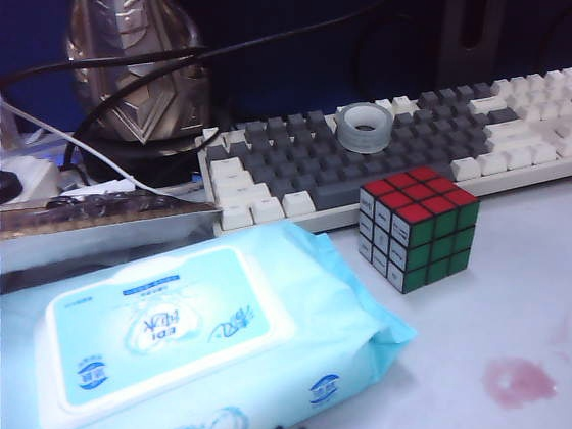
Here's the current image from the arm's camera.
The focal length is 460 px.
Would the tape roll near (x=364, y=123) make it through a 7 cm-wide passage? yes
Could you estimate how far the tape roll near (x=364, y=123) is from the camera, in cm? Looks like 41.0 cm.
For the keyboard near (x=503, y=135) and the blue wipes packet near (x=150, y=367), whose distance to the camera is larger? Probably the keyboard.
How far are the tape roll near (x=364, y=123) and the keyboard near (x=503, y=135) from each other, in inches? Approximately 4.8 in.
